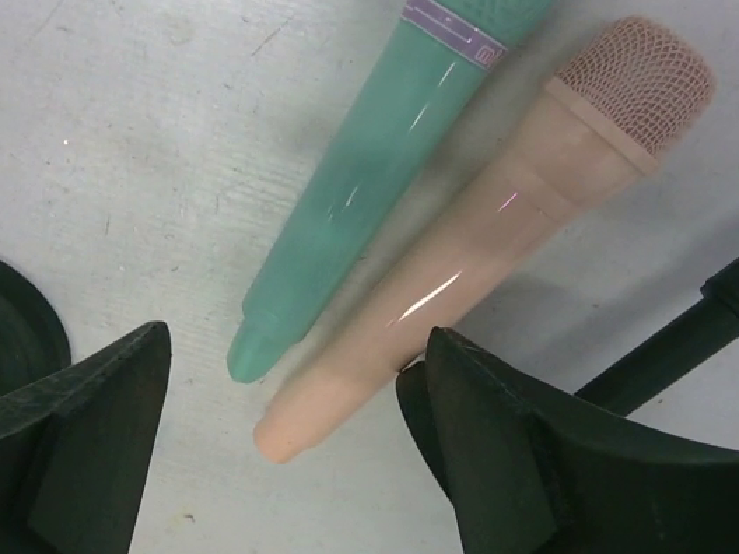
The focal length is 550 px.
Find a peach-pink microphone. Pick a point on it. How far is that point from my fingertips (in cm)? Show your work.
Where the fingertips would meet: at (297, 333), depth ~ 14.9 cm
Peach-pink microphone: at (598, 132), depth ~ 16.6 cm
Ahead = object depth - fingertip depth = 16.6 - 14.9 = 1.7 cm
Right of the fingertips ~ 9.1 cm
Down from the fingertips ~ -5.9 cm
Distance = sqrt(ahead**2 + right**2 + down**2) = sqrt(1.7**2 + 9.1**2 + (-5.9)**2) = 11.0 cm
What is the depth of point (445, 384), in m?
0.13
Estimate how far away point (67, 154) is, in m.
0.24
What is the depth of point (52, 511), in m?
0.08
